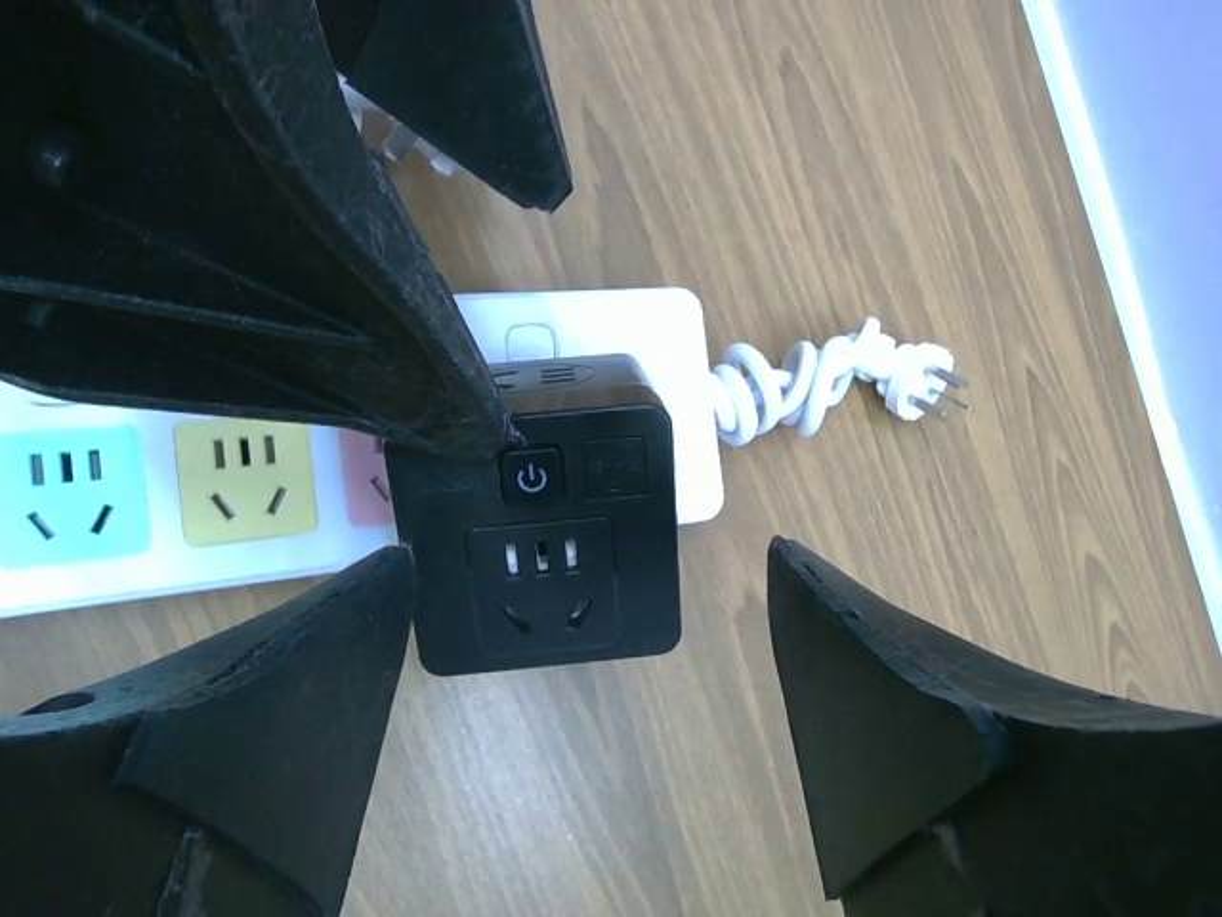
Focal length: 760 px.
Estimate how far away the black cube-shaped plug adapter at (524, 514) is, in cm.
15.9
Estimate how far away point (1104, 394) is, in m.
0.353
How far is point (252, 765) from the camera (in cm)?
8.7
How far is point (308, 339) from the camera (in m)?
0.116
